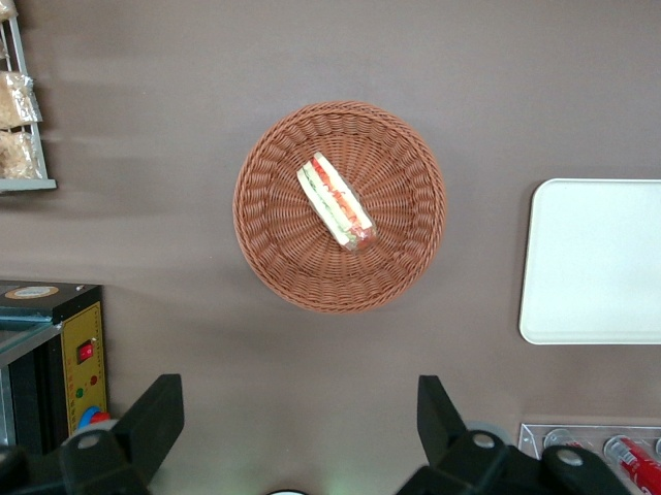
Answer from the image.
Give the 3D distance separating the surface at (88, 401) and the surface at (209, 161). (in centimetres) 39.7
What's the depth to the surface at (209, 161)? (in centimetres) 59.2
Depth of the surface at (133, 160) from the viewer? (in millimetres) 589
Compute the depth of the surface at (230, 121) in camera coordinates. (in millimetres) 582
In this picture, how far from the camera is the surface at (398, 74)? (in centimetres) 57.6
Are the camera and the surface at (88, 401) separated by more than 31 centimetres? Yes
